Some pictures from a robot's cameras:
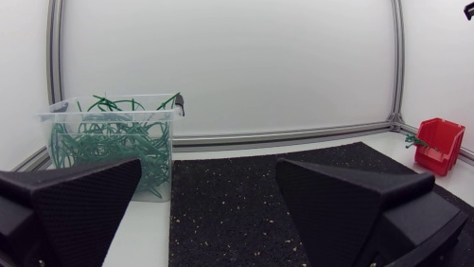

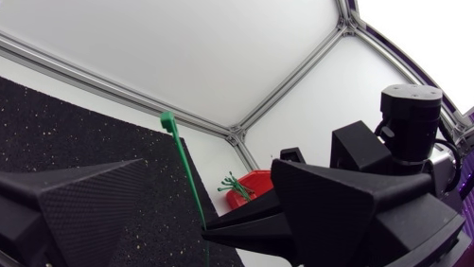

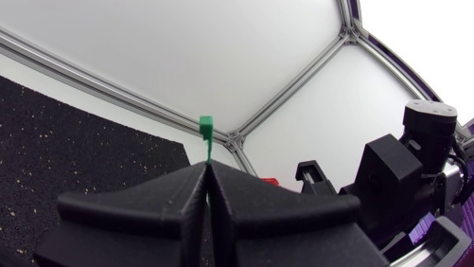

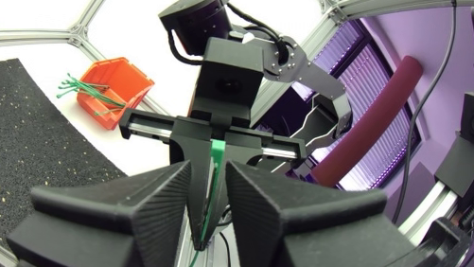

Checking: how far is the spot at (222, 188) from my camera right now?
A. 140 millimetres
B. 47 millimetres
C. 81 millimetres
A
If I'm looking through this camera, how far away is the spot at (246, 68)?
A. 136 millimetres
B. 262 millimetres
A
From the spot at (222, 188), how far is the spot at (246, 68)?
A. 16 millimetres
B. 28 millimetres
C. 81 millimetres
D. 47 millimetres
C
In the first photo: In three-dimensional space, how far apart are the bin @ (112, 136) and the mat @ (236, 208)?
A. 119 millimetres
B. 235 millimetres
B
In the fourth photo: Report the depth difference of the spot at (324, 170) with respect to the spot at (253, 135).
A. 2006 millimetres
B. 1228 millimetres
A
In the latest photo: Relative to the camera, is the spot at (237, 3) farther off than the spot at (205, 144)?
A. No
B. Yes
B
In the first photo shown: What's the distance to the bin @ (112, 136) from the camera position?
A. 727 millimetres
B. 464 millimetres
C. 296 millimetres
C
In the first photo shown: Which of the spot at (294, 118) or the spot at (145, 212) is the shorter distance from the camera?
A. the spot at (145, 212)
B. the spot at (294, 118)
A
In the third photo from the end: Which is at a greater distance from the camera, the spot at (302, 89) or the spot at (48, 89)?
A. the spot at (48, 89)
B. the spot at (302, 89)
B
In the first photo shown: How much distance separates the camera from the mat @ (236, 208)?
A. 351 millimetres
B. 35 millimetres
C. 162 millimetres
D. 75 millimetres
A
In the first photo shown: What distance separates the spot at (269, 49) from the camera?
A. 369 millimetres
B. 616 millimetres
B
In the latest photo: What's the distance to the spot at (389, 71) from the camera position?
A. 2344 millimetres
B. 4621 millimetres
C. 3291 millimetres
A
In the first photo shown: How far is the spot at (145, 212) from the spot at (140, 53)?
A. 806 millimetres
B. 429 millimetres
B
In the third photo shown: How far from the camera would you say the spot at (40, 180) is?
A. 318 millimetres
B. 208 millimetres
B
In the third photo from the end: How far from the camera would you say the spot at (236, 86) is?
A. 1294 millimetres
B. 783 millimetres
B
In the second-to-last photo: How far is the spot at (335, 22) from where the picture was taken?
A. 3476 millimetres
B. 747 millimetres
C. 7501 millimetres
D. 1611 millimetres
B
